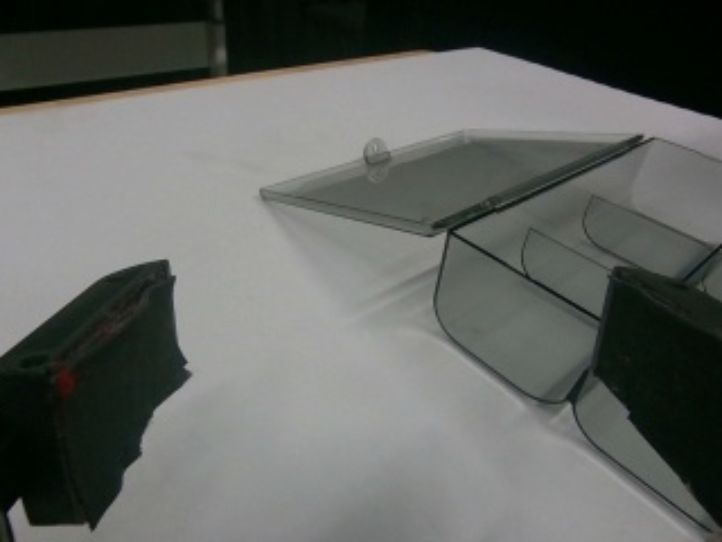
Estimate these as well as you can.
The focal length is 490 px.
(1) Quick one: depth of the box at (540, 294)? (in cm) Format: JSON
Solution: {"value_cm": 15.3}
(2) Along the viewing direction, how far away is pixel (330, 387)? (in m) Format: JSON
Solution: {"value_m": 0.170}
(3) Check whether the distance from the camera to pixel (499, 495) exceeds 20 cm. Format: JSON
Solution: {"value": false}
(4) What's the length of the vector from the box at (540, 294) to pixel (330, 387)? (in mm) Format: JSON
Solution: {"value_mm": 76}
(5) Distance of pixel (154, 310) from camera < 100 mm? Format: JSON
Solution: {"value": true}
